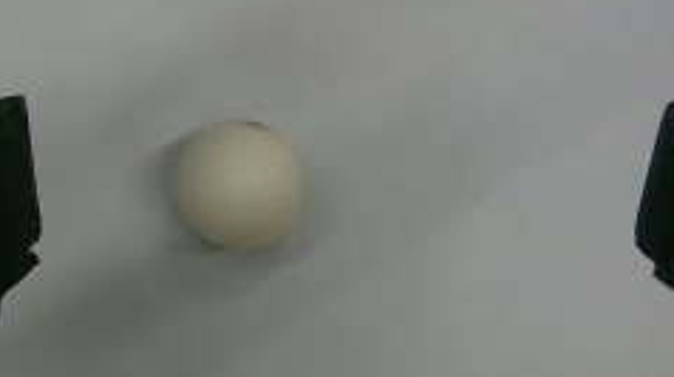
Is the ball @ x=239, y=185's width bigger than 6.2 centimetres? Write 1 for yes and 0 for no. -> 0
